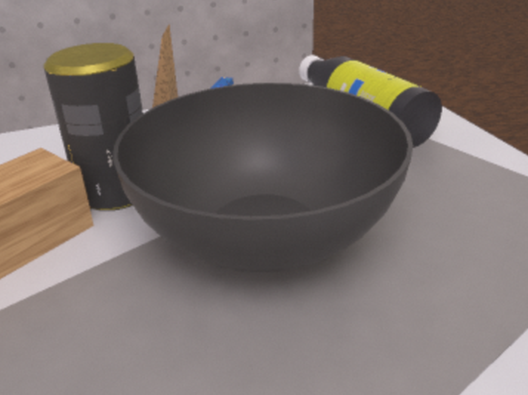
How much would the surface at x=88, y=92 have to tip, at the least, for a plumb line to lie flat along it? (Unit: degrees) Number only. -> 0
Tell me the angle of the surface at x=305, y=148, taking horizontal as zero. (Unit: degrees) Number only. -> 52
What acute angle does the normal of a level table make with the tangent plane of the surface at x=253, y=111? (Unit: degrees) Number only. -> 19
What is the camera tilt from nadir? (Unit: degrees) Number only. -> 57
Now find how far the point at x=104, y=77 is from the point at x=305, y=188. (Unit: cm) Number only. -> 18
